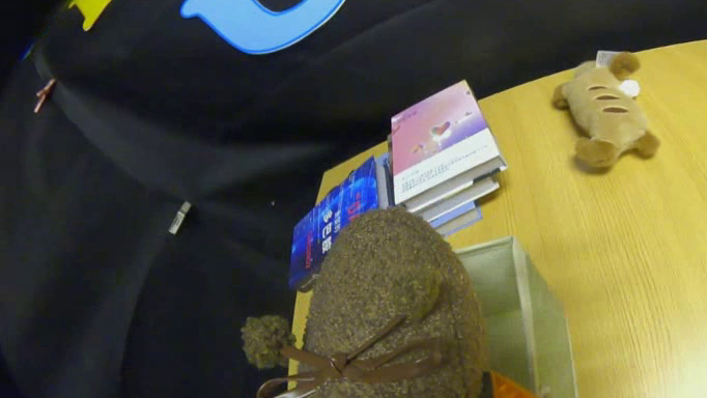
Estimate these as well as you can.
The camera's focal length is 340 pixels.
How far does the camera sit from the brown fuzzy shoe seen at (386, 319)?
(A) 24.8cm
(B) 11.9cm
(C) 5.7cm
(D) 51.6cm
B

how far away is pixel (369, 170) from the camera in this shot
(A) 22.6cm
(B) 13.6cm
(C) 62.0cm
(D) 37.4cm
C

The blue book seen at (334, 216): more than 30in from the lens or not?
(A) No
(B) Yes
A

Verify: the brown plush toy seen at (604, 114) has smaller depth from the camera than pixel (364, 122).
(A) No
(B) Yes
B

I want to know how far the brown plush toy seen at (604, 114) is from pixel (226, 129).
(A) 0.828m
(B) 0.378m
A

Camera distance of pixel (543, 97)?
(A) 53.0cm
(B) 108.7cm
A

